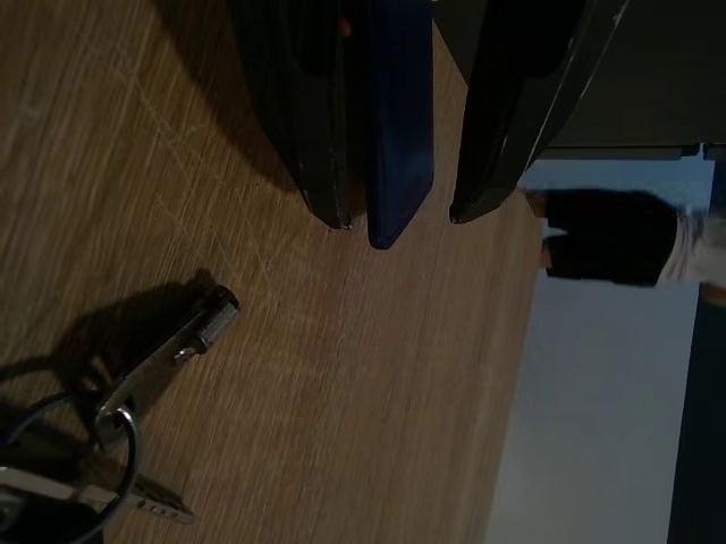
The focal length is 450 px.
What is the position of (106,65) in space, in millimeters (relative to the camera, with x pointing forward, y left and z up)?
(67, 39, 31)

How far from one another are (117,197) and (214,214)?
0.02 m

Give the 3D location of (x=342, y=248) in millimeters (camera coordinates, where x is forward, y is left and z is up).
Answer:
(130, 7, 8)

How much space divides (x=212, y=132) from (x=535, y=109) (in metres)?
0.06

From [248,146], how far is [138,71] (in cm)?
2.6

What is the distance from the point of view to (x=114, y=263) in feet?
0.24

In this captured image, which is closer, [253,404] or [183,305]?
[183,305]

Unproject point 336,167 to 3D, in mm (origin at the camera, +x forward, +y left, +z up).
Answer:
(81, 5, 19)

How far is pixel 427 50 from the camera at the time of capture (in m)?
0.14

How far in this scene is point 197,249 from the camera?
0.09m

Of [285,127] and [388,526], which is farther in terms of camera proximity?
[388,526]

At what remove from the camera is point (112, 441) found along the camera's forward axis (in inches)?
2.98

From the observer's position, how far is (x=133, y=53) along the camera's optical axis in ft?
0.23

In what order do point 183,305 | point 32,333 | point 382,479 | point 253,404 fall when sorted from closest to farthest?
point 32,333 → point 183,305 → point 253,404 → point 382,479

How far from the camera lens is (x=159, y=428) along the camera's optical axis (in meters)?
0.09

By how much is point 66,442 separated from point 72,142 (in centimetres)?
4.7

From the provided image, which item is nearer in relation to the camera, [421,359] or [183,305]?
[183,305]

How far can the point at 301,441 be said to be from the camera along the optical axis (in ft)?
0.42

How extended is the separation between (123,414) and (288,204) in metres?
0.06

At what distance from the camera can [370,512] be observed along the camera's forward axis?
0.18 metres

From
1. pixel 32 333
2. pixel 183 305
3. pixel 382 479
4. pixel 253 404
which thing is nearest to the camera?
pixel 32 333

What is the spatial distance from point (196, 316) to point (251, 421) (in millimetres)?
37

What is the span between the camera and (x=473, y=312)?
0.857 ft
